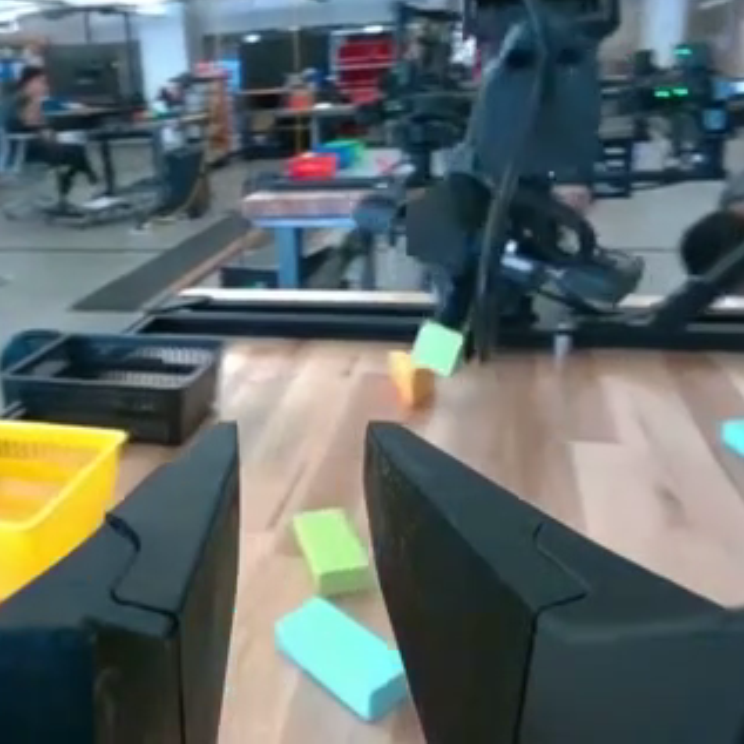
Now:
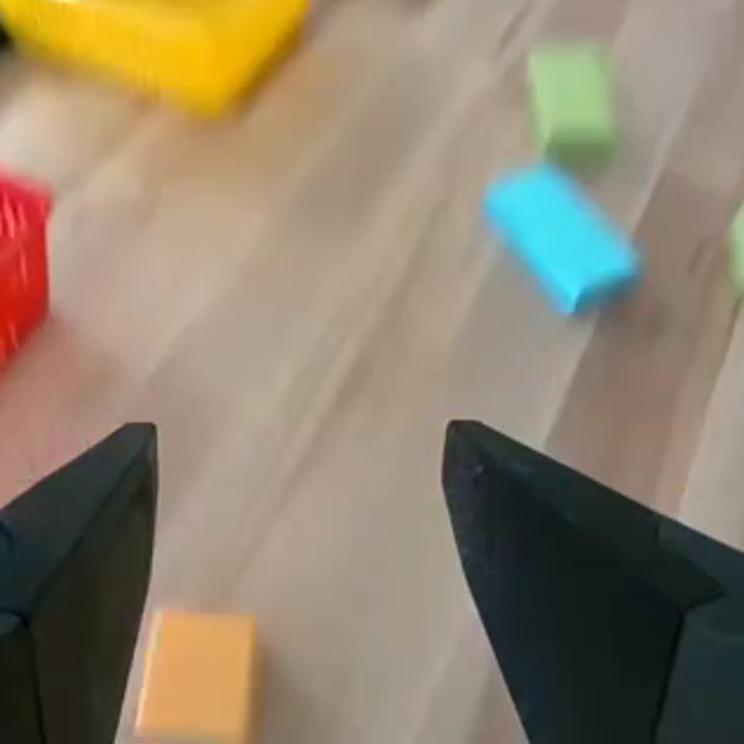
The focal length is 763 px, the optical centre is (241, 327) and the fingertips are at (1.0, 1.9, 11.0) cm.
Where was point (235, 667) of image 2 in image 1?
out of view
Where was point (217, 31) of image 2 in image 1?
[31, 528]
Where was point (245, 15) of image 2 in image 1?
[52, 510]
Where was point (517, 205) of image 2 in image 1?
[303, 634]
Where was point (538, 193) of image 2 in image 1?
[318, 621]
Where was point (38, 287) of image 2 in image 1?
out of view
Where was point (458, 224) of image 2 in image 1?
[261, 656]
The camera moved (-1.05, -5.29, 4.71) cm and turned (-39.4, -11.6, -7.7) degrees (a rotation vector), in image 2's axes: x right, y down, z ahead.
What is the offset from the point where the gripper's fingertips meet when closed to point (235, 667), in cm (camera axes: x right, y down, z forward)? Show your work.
Match in image 1: out of view, so can't triangulate
Depth by eye ≈ 20.0 cm
Right of the camera = (x - centre x) * depth / focal length = (235 - 241) * 20.0 / 763 = -0.2 cm
Down from the camera = (y - centre y) * depth / focal length = (667 - 327) * 20.0 / 763 = 8.9 cm
From the fingertips = (right, down, depth) - fingertips = (-0.2, 8.9, 20.0) - (1.0, 1.9, 11.0) = (-1.2, 7.0, 9.0) cm
Between the fingers? no
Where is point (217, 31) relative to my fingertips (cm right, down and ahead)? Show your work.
Match in image 1: (31, 528)
Lens distortion: small
With the camera's turn undone = (31, 528) rotated by (39.4, 11.6, 7.7) degrees = (199, -42)
Shift in y = -42 - 31 = -73 px
Pixels from centre = -42 - 327 = -369 px
Depth = (focal length * move down - pixels from centre * move ahead) / shift = (763 * (-5.29) - (-369) * 4.71) / (-73) = (-4036.27 - (-1737.99)) / (-73) = -2298.28 / (-73) = 31.5 cm
Right of the camera = (x - centre x) * depth / focal length = (217 - 241) * 31.5 / 763 = -1.0 cm
Down from the camera = (y - centre y) * depth / focal length = (31 - 327) * 31.5 / 763 = -12.2 cm
From the fingertips = (right, down, depth) - fingertips = (-1.0, -12.2, 31.5) - (1.0, 1.9, 11.0) = (-2.0, -14.1, 20.5) cm
Between the fingers? no
